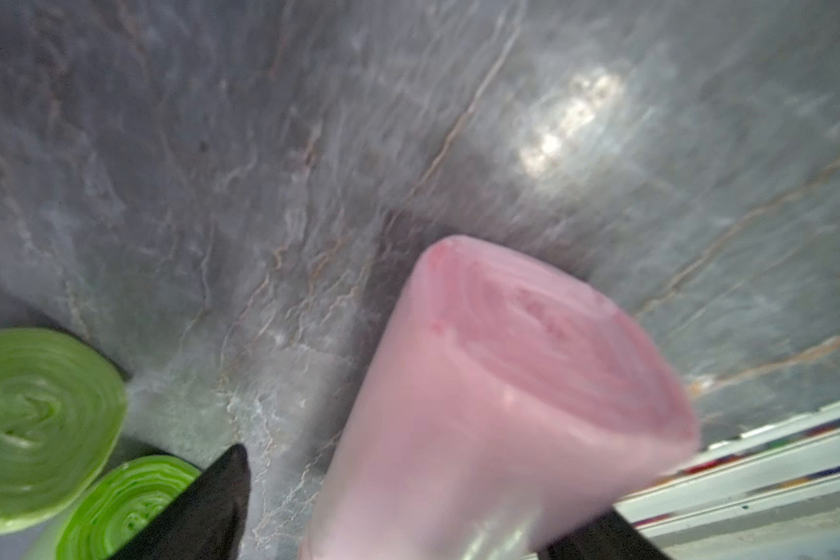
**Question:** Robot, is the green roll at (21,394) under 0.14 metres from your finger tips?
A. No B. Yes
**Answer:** B

